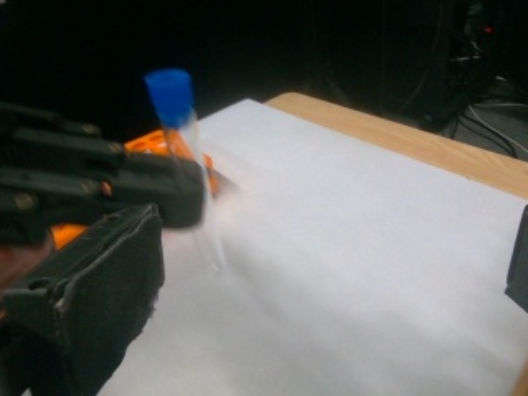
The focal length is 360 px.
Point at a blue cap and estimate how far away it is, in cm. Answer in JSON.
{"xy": [169, 81], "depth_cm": 14.2}
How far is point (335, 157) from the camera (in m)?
0.449
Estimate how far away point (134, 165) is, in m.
0.168
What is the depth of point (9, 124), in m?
0.167
